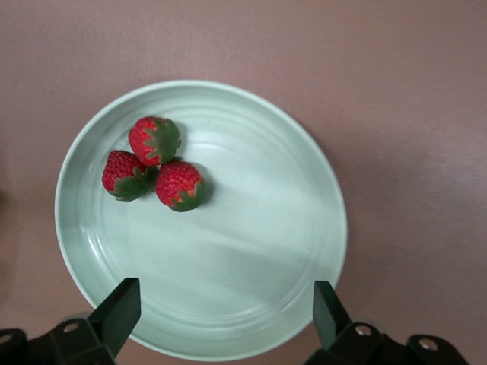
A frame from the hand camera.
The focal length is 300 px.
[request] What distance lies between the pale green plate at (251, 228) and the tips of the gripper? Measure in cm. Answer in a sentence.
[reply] The gap from the gripper tips to the pale green plate at (251, 228) is around 6.1 cm.
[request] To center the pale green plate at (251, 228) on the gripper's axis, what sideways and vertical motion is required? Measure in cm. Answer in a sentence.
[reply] Aligning the claw with the pale green plate at (251, 228) in the end effector's frame takes 1.4 cm right and 2.7 cm up.
